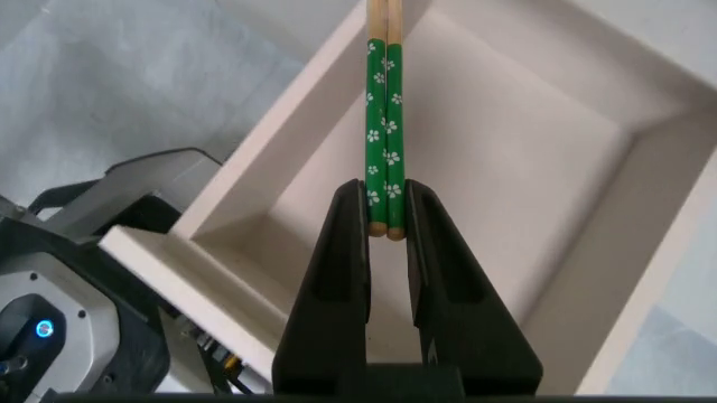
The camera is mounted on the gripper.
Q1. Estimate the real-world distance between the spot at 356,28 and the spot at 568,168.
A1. 12.1 in

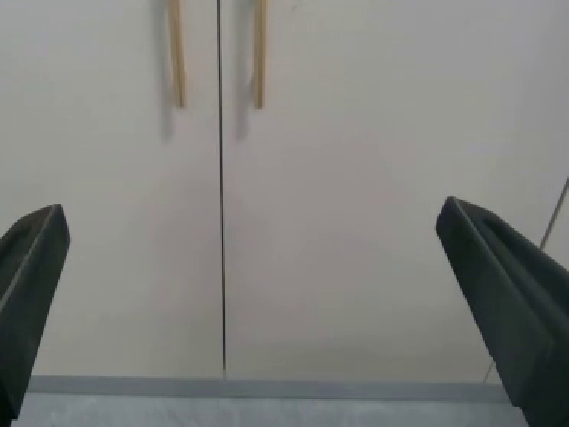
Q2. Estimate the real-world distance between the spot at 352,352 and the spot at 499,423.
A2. 12.3 in

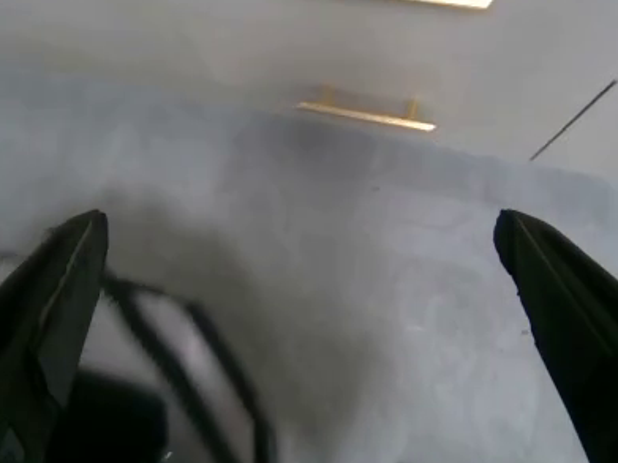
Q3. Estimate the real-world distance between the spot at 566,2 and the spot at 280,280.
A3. 19.6 in

